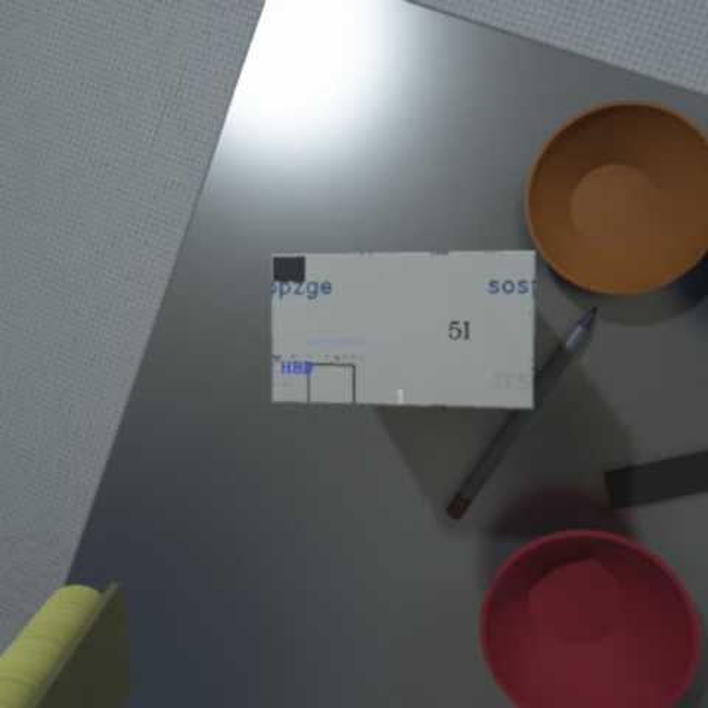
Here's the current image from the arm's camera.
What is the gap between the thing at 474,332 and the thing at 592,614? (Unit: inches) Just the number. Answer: 2.8
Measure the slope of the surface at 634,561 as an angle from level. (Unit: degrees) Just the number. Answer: 59
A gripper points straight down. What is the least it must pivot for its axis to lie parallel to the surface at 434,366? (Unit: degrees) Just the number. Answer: 90
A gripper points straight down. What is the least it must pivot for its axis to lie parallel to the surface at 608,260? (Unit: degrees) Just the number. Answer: 49
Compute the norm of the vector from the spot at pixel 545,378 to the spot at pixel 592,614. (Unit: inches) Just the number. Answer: 4.8
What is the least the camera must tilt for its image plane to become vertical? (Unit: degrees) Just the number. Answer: 79
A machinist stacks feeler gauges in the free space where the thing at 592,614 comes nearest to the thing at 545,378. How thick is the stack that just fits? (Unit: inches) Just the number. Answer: 1.4
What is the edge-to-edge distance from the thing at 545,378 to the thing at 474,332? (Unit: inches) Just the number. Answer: 0.5
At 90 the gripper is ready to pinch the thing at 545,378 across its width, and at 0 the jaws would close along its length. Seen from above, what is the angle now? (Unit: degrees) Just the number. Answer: 55
